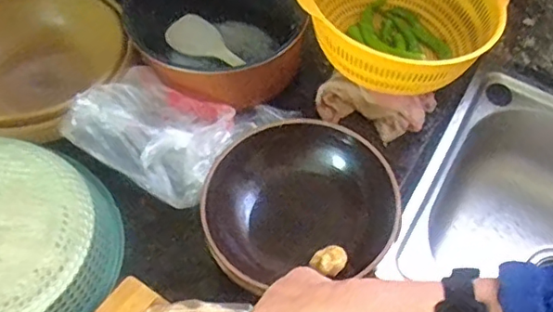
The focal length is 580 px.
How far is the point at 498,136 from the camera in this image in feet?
2.911

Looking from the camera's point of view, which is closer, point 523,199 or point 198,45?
point 198,45

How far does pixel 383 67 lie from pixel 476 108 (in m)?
0.249

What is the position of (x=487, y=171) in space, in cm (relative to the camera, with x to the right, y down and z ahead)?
(35.3, 2.6, 93.4)

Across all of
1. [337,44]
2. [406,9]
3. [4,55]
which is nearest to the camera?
[337,44]

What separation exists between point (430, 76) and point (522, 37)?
24.8 cm

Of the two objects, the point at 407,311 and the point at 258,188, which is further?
the point at 258,188

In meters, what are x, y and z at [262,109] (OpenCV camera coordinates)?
(-0.017, -0.062, 0.763)

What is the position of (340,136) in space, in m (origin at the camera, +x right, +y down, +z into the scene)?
(0.079, -0.024, 0.697)

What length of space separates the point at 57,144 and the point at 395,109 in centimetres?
42.4

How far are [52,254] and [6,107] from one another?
0.247 metres

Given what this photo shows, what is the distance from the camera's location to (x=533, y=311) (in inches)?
14.55

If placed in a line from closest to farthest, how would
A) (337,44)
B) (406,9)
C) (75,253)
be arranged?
(75,253) < (337,44) < (406,9)

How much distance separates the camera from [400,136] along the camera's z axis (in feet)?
2.543

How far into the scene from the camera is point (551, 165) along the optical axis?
0.886m

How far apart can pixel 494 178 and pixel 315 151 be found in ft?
1.315

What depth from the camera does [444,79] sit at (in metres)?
0.709

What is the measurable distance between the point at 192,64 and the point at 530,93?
509 mm

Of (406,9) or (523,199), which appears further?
(523,199)

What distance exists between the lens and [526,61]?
0.862 metres

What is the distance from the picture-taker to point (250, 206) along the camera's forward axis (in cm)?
68.5

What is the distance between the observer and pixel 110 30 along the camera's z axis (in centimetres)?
80.7

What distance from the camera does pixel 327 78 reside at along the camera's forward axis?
2.777ft
